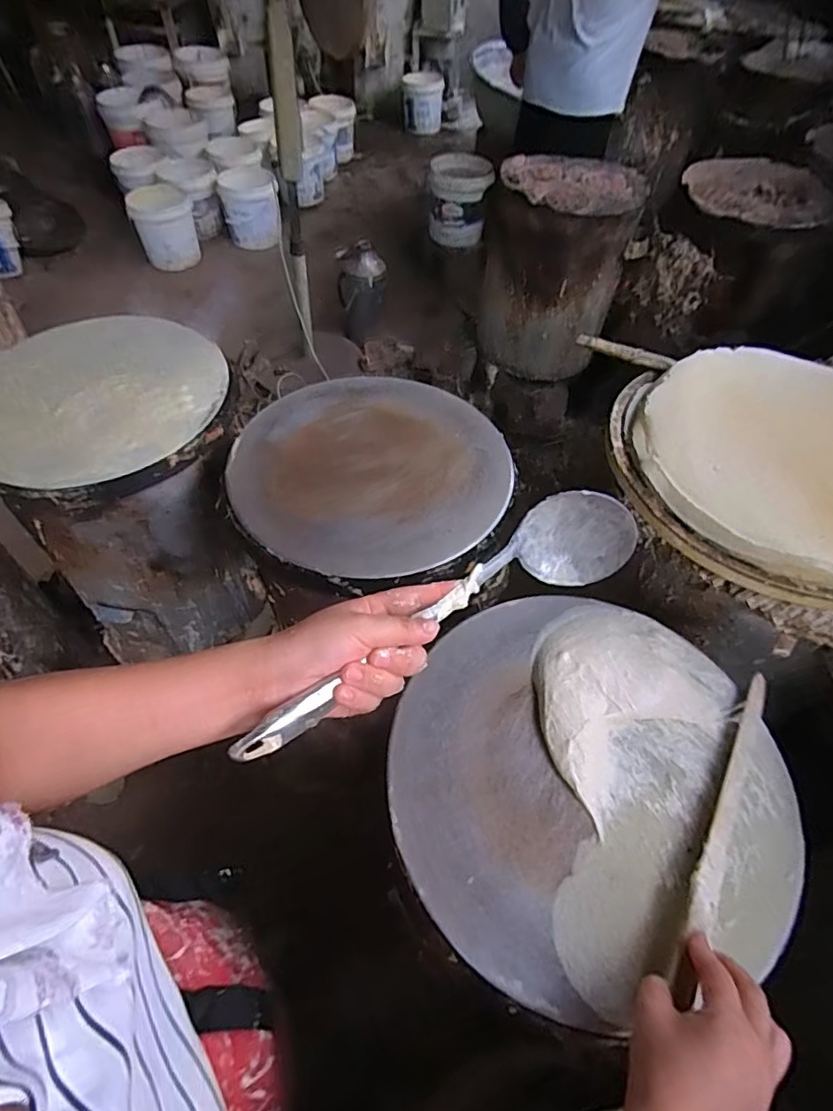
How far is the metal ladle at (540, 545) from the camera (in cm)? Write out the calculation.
Edge pixels: (232, 745), (638, 529)
Physical size ≈ 32.6 cm
Apparent size = √((638 − 232)² + (745 − 529)²) = 460 px
Focal length ≈ 560 px
Distance = focal length × physical size / apparent size = 560 × 32.6 / 460 = 39.7 cm
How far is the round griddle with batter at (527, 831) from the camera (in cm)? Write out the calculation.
Edge pixels: (589, 599), (589, 1032)
Physical size ≈ 39.8 cm
Apparent size = 1032 − 599 = 433 px
Distance = focal length × physical size / apparent size = 560 × 39.8 / 433 = 51.5 cm
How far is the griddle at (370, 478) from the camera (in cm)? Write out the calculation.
Edge pixels: (225, 478), (514, 478)
Physical size ≈ 38.4 cm
Apparent size = 514 − 225 = 289 px
Distance = focal length × physical size / apparent size = 560 × 38.4 / 289 = 74.4 cm
